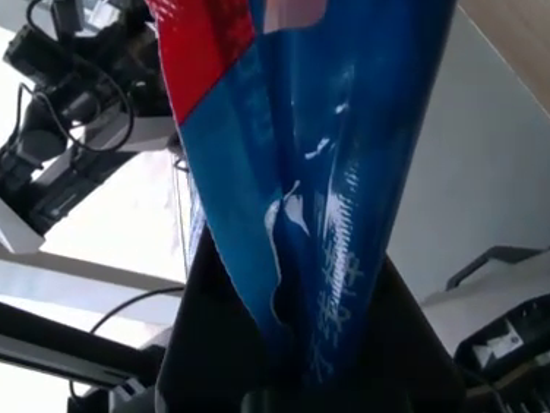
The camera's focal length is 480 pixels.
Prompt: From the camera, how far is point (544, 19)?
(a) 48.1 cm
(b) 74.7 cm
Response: a

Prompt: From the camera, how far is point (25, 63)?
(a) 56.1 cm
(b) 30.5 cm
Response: a

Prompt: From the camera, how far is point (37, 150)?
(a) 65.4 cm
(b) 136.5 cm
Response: a

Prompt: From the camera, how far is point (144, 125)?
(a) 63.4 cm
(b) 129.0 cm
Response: a

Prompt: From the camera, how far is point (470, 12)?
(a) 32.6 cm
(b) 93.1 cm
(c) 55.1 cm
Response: c

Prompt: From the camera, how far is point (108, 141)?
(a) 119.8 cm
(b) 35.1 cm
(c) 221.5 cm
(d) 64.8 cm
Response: d

